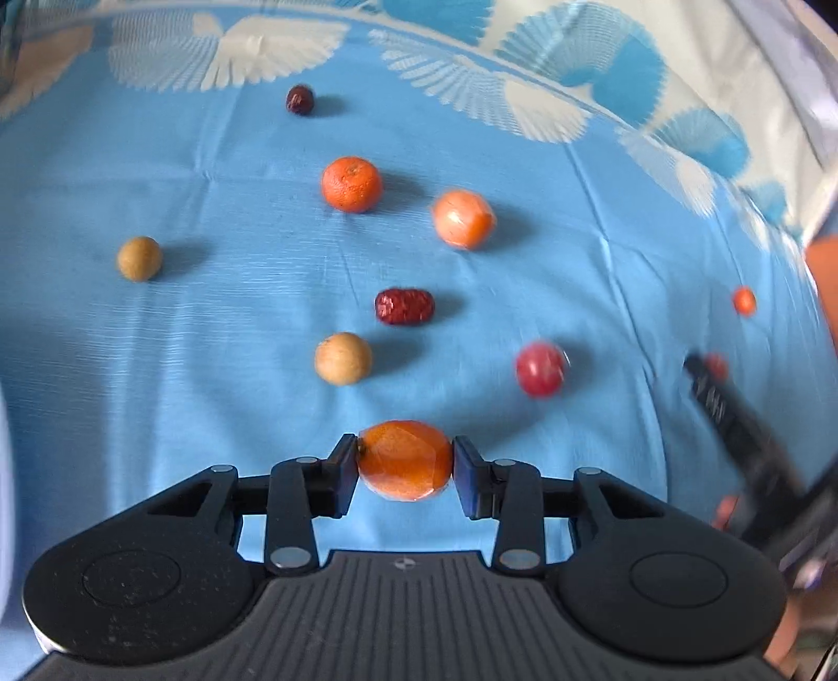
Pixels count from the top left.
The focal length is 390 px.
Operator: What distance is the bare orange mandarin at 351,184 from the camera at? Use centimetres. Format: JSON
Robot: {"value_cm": 21.6}
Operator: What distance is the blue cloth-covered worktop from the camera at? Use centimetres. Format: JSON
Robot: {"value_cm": 16.8}
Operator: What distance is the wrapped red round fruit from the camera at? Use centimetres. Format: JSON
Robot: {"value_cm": 21.2}
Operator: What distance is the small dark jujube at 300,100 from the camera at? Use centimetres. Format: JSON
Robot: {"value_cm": 24.2}
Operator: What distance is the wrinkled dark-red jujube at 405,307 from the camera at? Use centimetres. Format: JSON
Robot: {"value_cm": 20.7}
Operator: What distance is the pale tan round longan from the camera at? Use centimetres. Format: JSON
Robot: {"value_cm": 18.3}
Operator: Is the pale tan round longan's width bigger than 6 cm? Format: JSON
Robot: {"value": false}
